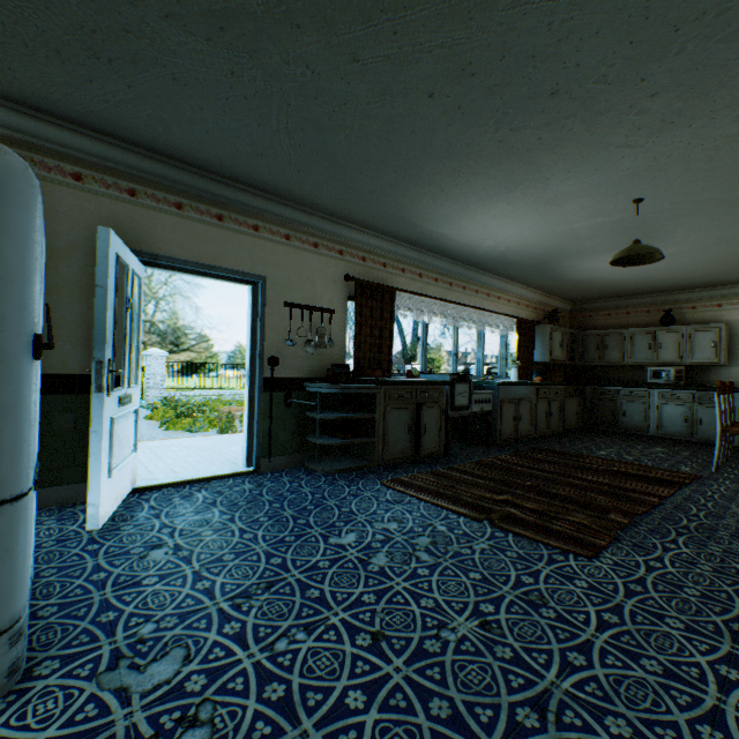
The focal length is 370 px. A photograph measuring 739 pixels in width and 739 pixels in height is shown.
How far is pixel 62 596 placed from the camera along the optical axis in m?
1.94

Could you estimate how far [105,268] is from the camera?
8.50 ft

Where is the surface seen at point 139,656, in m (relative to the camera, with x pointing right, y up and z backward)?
(-0.97, -1.21, -1.56)

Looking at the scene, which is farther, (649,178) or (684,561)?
(649,178)

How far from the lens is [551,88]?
2.53 m

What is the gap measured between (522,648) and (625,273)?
7.25 metres

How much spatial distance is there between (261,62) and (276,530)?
10.6 feet

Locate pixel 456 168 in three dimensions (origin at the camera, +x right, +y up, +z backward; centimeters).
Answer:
(83, 193, -354)

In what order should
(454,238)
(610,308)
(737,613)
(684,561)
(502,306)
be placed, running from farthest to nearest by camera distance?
(610,308) → (502,306) → (454,238) → (684,561) → (737,613)

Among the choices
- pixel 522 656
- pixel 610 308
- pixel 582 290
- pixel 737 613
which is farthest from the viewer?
pixel 610 308

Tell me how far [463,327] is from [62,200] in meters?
78.7

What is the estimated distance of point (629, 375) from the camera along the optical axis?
29.0 feet

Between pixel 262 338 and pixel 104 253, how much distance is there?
6.17 ft

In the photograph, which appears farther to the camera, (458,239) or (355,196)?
(458,239)

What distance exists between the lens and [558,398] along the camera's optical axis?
7902mm

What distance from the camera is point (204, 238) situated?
389 centimetres

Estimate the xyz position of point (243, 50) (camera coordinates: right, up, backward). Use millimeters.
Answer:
(-787, 1988, -2301)

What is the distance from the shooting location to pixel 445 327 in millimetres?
78875

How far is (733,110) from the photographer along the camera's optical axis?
2672 millimetres

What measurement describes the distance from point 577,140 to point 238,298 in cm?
7414

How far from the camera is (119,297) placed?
3010mm

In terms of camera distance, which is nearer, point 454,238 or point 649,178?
point 649,178

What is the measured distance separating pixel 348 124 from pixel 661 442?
8.14 meters
